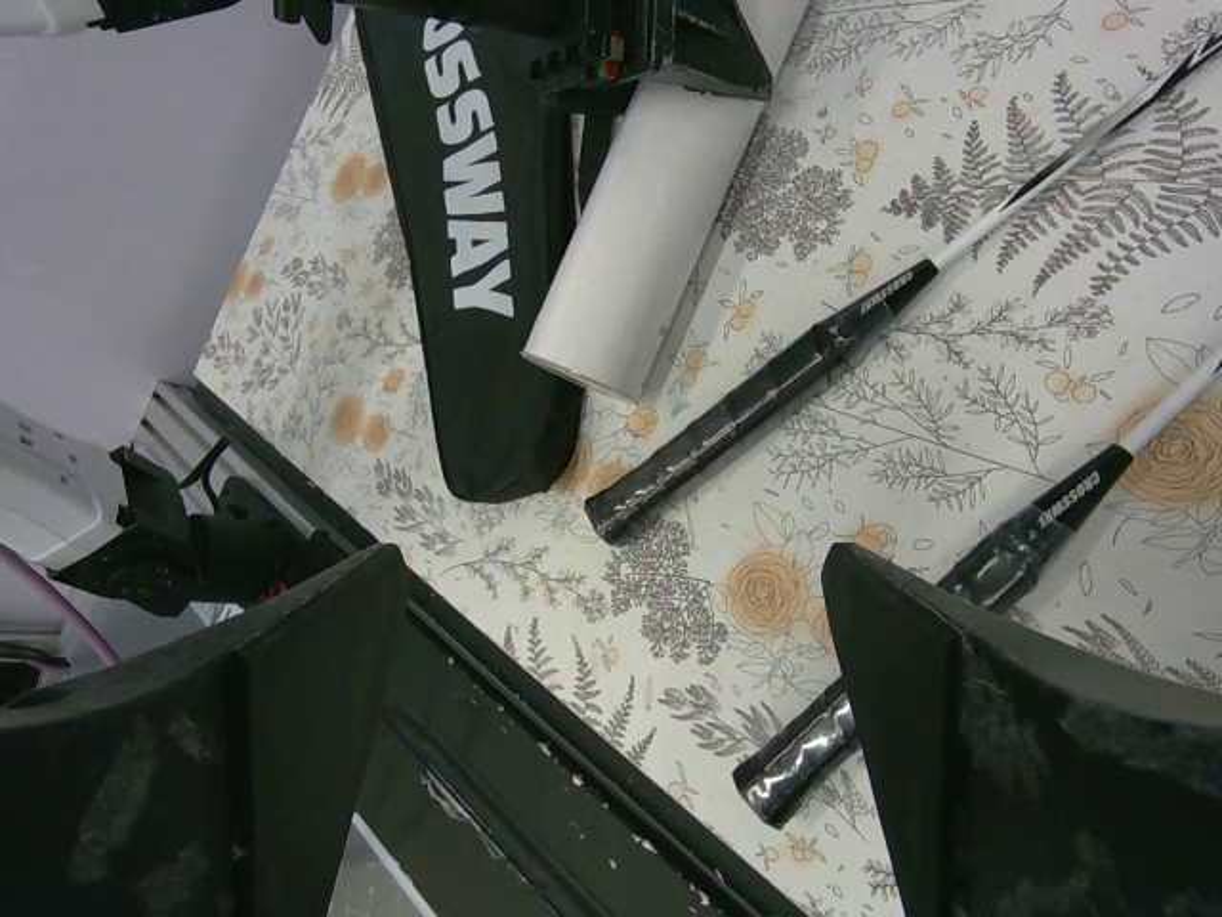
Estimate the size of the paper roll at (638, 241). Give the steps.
Physical span: about 15.8 cm
Edge pixels: (577, 383), (702, 94)
Apparent span = sqrt((702 - 577)^2 + (383 - 94)^2) = 315 px
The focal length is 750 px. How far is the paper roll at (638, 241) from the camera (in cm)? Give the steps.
Depth = focal length * physical span / apparent span = 750 * 15.8 / 315 = 37.6 cm
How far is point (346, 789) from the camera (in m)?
0.121
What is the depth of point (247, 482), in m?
0.618
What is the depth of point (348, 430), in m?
0.559
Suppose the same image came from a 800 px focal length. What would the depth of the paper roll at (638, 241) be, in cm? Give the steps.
Depth = focal length * physical span / apparent span = 800 * 15.8 / 315 = 40.1 cm
